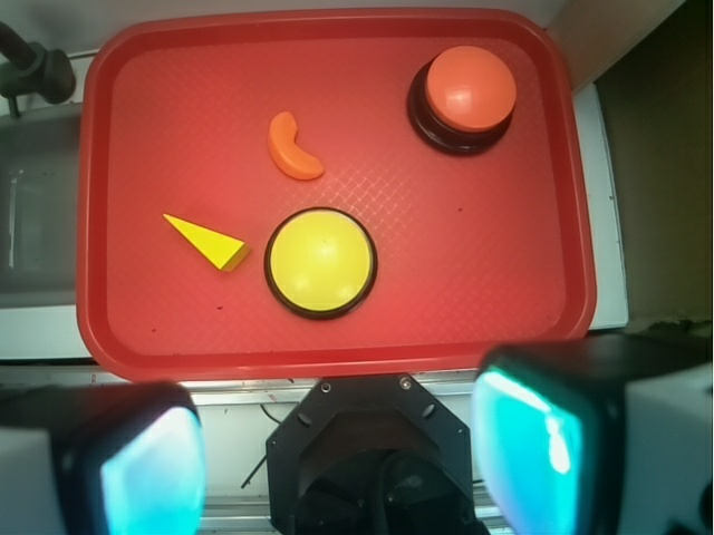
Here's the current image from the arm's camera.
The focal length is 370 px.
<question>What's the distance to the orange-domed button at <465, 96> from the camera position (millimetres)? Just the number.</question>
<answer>266</answer>
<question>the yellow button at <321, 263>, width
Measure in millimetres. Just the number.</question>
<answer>80</answer>
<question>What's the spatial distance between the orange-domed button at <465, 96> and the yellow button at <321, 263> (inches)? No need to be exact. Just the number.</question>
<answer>6</answer>
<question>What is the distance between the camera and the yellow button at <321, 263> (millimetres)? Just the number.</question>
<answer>259</answer>
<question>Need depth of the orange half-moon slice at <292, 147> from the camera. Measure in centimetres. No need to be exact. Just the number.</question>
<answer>28</answer>
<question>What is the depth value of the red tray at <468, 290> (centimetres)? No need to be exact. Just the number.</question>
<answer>29</answer>
